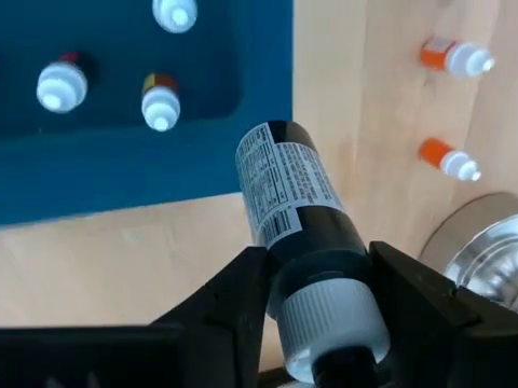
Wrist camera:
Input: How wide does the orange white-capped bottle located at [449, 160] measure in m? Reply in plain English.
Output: The physical width of the orange white-capped bottle located at [449, 160] comes out to 0.018 m.
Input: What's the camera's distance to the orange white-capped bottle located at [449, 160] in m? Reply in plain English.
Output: In this image, the depth of the orange white-capped bottle located at [449, 160] is roughly 0.240 m.
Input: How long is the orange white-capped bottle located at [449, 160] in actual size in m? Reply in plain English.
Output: At full length, the orange white-capped bottle located at [449, 160] measures close to 0.046 m.
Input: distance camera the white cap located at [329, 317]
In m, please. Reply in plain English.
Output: The depth of the white cap located at [329, 317] is 0.079 m.
